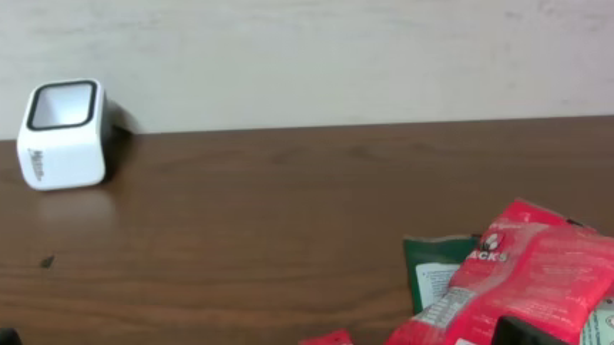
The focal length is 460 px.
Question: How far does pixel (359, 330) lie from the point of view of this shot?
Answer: 31.8 centimetres

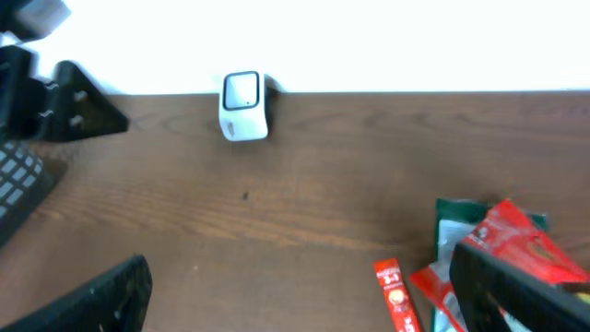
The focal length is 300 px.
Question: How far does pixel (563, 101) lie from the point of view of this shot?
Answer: 54.1 centimetres

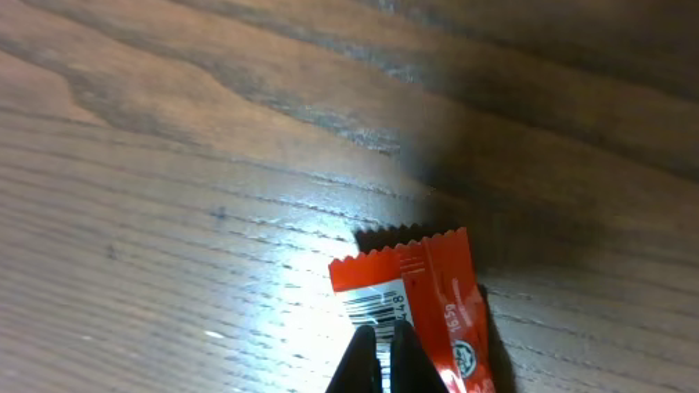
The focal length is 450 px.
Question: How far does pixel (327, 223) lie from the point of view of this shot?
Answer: 11.4 centimetres

